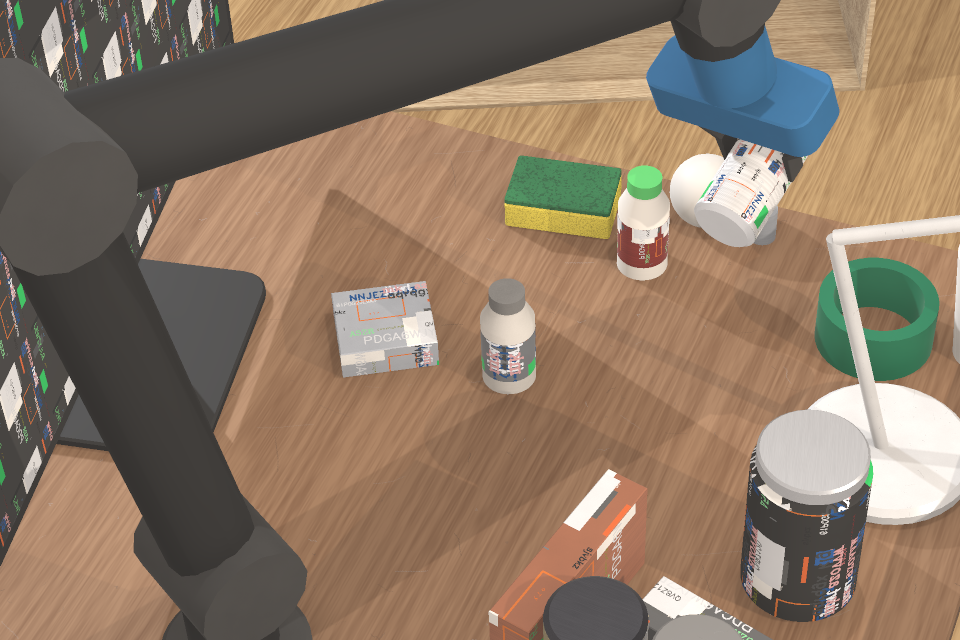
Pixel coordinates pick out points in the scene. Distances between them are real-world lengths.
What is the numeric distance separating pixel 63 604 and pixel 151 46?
45.7cm

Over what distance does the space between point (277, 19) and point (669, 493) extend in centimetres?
186.3

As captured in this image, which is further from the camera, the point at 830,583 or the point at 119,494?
the point at 119,494

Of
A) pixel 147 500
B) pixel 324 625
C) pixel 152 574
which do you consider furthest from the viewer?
pixel 324 625

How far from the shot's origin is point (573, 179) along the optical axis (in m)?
1.921

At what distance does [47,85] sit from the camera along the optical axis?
3.860ft

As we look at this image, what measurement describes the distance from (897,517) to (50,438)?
66.0cm

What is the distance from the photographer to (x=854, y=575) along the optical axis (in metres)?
1.595

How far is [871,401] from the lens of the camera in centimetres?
166.7

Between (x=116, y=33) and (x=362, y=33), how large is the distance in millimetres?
434

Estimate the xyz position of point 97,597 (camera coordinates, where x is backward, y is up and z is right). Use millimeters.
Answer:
(-1646, -216, -297)

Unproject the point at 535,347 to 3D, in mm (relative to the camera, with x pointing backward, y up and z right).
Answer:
(-1772, -23, 46)

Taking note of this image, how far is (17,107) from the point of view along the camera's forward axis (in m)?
1.148

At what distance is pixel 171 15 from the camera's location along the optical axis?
177.4 cm

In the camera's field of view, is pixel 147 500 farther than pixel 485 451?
No

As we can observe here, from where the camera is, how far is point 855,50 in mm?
3243

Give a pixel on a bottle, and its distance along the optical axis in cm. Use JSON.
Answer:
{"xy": [508, 338], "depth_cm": 173.6}

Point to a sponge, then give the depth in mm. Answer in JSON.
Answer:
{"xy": [563, 197], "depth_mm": 1904}

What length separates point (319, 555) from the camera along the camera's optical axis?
65.70 inches
